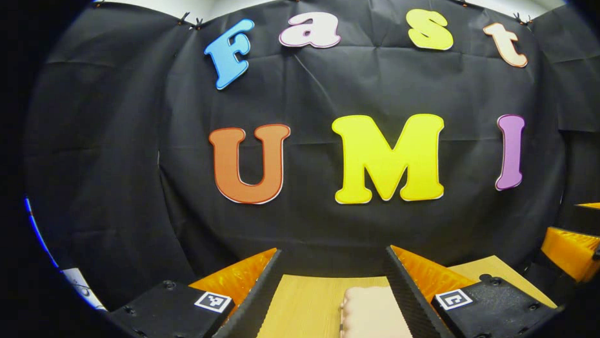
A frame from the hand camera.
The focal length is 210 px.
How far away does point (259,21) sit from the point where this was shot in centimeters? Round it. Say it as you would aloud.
sixty-three centimetres
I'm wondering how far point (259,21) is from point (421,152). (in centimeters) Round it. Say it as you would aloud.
eighty-five centimetres
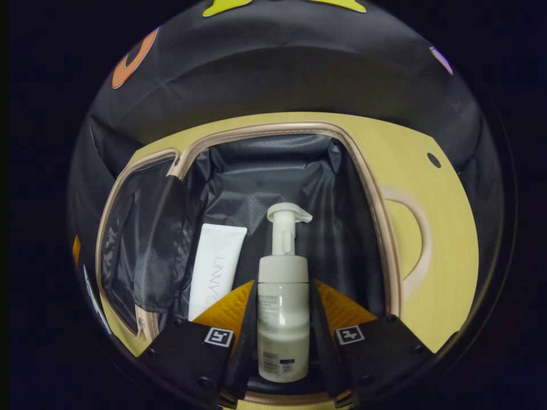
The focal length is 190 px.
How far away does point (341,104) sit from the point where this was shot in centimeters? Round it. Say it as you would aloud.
forty-five centimetres
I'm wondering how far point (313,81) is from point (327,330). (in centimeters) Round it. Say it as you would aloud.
fifty-five centimetres
